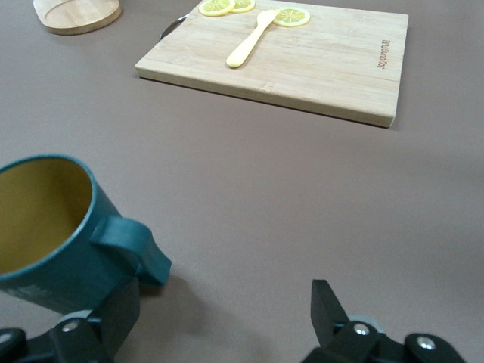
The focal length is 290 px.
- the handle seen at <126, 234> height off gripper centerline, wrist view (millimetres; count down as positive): -34
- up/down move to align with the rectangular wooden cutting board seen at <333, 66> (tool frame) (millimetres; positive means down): -192
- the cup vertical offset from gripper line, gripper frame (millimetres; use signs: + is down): -32
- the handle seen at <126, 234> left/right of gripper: left
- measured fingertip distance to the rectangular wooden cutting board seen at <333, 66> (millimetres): 315
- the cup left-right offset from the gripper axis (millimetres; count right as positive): -78
